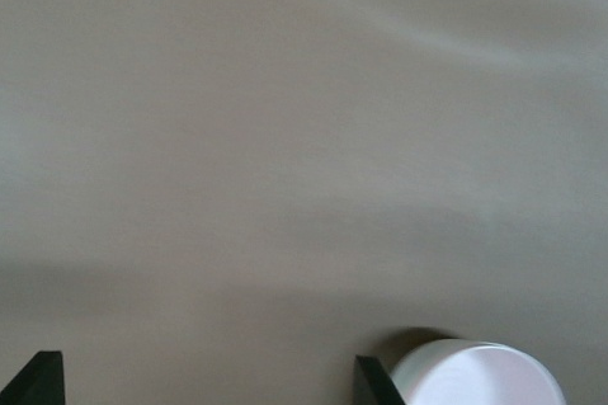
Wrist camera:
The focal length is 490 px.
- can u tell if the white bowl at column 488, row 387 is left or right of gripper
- right
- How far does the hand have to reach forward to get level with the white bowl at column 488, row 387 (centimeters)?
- around 18.9 centimeters
